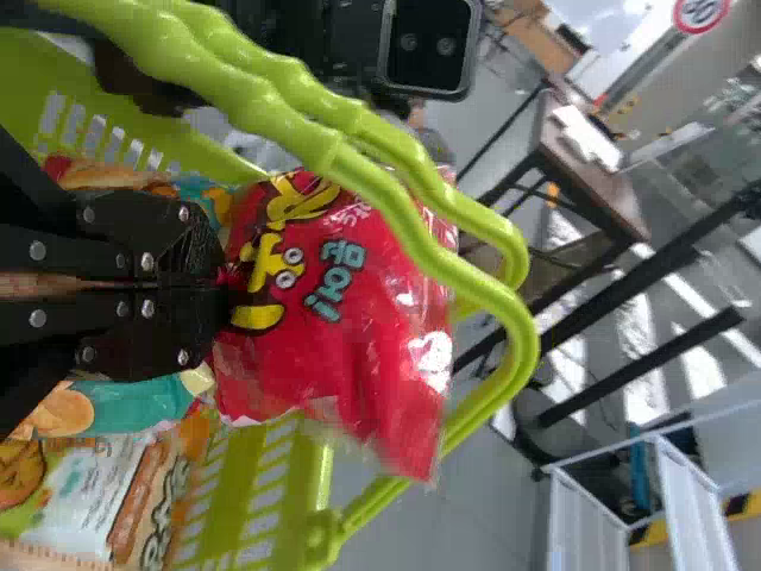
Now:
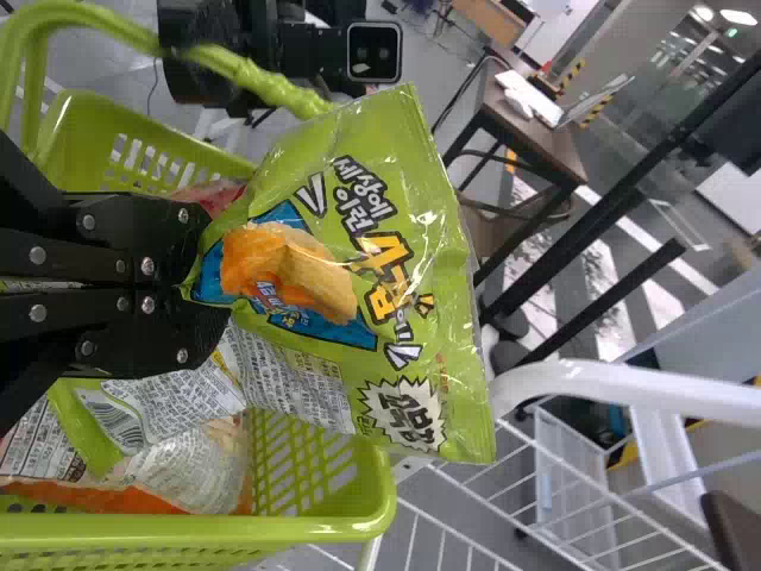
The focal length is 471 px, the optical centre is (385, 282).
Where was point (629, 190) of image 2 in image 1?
[685, 248]
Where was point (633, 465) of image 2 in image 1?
[658, 549]
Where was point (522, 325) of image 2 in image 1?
[548, 373]
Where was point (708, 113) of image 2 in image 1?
out of view
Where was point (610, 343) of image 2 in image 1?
[639, 400]
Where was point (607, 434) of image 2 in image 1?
[630, 506]
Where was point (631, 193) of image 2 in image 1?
[687, 251]
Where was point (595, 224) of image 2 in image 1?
[642, 278]
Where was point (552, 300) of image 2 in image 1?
[583, 349]
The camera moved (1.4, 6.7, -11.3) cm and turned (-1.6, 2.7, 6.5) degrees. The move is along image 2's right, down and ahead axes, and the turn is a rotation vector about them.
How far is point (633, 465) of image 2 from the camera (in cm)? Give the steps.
Match in image 1: (658, 549)
Lens distortion: small
Corrected for the turn = (658, 549) rotated by (1.6, -2.7, -6.5) degrees = (652, 495)
Parallax in y = 495 - 465 = 30 px
Pixels from centre = 495 - 282 = 213 px
Depth = (focal length * move down - pixels from centre * move ahead) / parallax = (471 * 6.7 - 213 * (-11.3)) / 30 = (3155.7 - (-2406.9)) / 30 = 5562.6 / 30 = 185.4 cm
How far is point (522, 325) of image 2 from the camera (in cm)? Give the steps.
Match in image 1: (548, 373)
Lens distortion: small
Corrected for the turn = (548, 373) rotated by (1.6, -2.7, -6.5) degrees = (531, 341)
Parallax in y = 341 - 325 = 16 px
Pixels from centre = 341 - 282 = 59 px
Depth = (focal length * move down - pixels from centre * move ahead) / parallax = (471 * 6.7 - 59 * (-11.3)) / 16 = (3155.7 - (-666.7)) / 16 = 3822.4 / 16 = 238.9 cm
